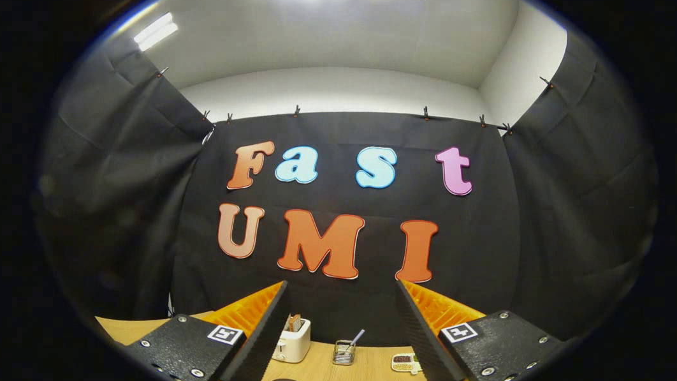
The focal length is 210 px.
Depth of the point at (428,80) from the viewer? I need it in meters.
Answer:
2.08 m
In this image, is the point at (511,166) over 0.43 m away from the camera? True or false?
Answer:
true
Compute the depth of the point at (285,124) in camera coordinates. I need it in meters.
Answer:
1.25 m
